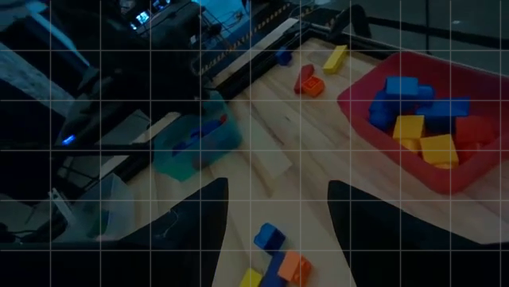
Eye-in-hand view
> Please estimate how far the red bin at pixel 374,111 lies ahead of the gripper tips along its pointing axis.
276 mm
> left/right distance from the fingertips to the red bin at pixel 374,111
right 161 mm
